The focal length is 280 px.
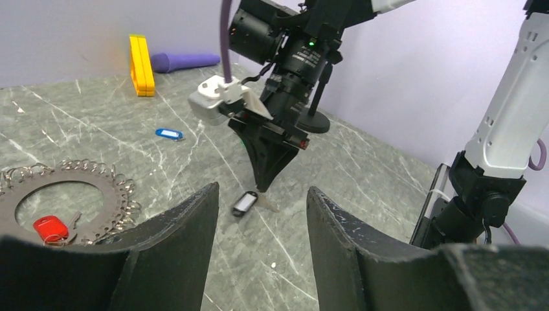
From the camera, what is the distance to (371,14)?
0.291 meters

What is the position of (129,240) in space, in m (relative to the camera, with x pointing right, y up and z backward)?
(-0.039, -0.022, -0.075)

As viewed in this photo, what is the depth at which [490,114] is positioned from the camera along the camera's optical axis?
36.4 centimetres

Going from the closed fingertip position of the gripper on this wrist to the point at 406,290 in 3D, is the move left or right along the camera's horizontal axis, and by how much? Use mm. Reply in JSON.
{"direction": "right", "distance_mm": 28}

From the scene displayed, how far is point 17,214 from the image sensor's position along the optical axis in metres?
0.317

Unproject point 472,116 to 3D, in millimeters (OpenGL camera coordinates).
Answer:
(459, 93, -638)

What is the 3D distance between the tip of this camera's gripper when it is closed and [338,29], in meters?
0.220

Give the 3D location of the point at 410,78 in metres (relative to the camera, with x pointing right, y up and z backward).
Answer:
(0.337, 0.193, -0.685)

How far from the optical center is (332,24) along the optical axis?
11.37 inches

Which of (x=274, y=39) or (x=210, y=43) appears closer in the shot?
(x=274, y=39)

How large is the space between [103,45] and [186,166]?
378 mm

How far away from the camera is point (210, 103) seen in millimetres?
266

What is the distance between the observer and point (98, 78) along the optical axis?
617 millimetres

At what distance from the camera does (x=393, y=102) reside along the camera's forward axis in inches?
28.59

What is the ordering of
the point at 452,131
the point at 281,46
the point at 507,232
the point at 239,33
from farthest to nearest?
the point at 452,131
the point at 507,232
the point at 281,46
the point at 239,33

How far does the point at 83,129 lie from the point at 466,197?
0.609 meters

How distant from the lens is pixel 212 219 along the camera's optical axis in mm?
131

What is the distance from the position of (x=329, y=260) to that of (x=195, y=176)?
1.248ft

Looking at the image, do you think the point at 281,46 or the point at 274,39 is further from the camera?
the point at 281,46

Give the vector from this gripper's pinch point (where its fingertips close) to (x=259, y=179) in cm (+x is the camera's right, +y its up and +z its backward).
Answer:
(-1.3, -1.3, -23.3)

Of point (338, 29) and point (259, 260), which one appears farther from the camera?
point (259, 260)

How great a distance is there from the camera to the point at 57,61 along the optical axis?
0.553m

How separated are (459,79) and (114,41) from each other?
78.2 cm

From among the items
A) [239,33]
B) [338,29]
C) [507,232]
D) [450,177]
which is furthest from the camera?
[507,232]

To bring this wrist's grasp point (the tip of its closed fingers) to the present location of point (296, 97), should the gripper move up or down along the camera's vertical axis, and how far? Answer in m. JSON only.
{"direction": "up", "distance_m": 0.089}

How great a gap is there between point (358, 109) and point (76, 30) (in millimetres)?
685

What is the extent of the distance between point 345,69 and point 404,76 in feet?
0.511
